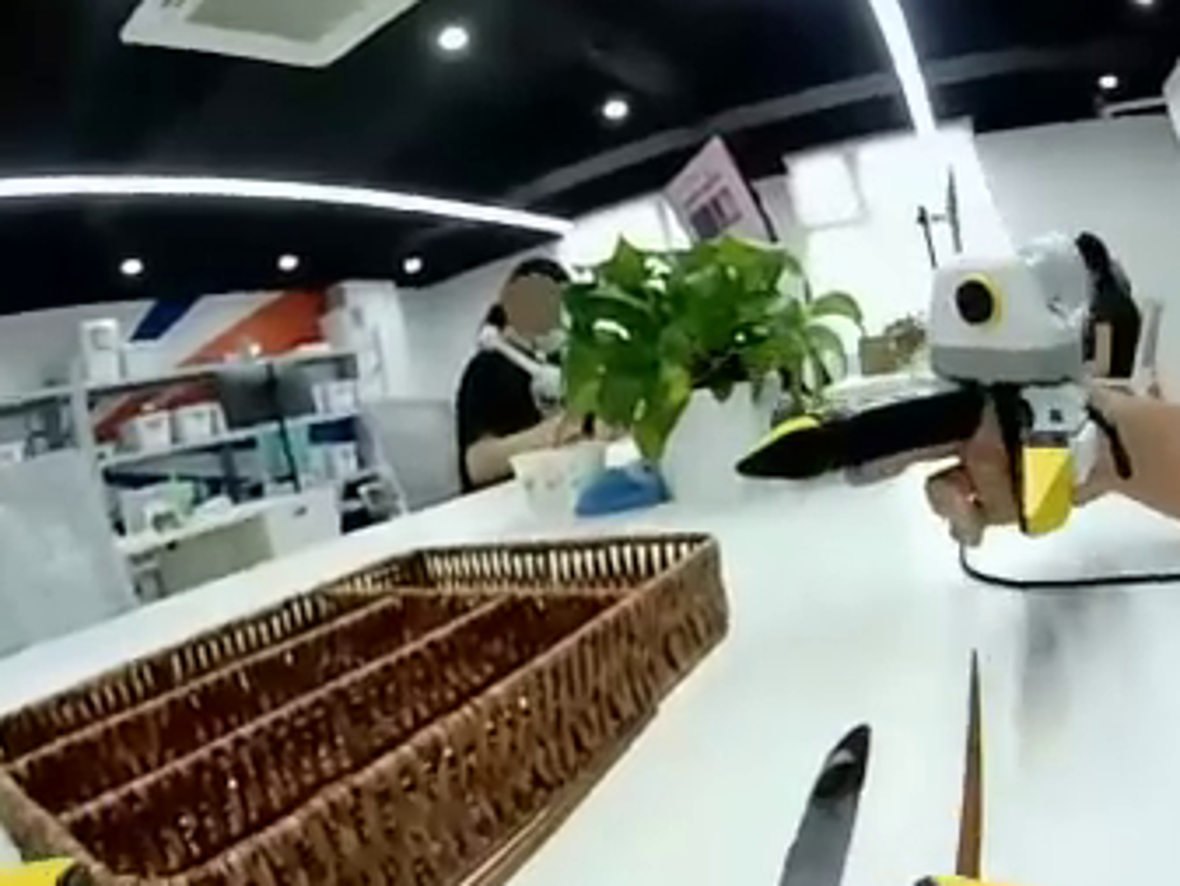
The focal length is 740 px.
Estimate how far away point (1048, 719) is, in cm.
20.8
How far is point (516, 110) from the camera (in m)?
3.498
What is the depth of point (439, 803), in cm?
21.4
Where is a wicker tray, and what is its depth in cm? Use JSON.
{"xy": [271, 789], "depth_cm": 26.2}
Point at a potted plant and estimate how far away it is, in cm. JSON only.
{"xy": [698, 341], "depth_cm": 74.6}
